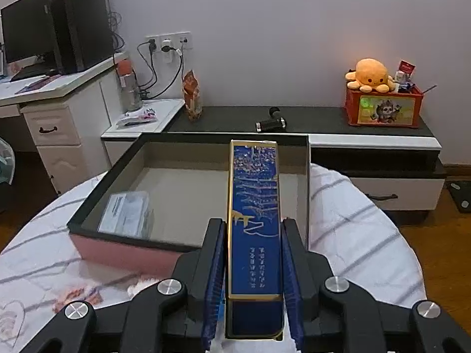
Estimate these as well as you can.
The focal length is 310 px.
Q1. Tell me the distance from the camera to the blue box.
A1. 9.2 centimetres.

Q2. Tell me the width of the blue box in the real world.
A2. 1.8 centimetres.

